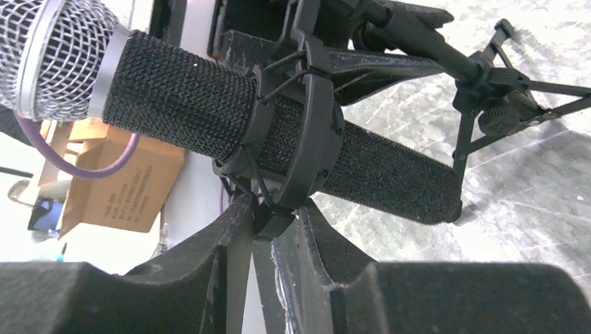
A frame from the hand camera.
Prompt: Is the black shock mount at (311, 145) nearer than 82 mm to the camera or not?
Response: nope

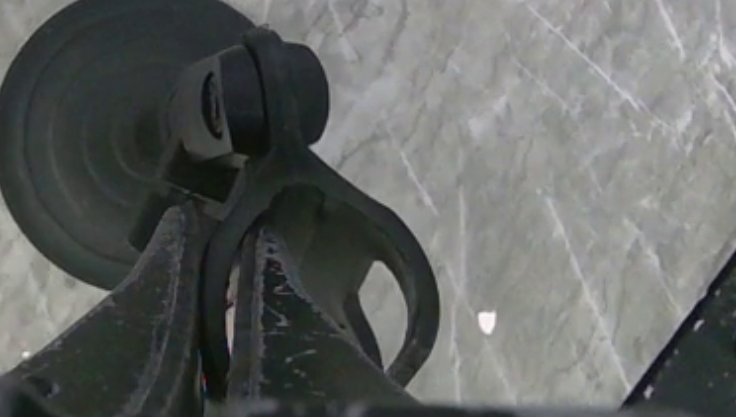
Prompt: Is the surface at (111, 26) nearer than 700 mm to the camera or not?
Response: yep

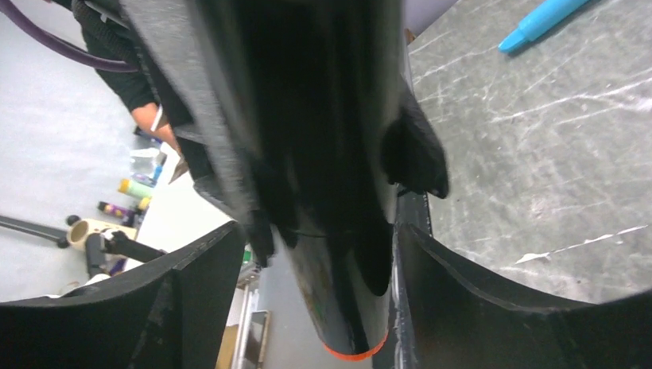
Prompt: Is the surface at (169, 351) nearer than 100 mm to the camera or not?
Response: yep

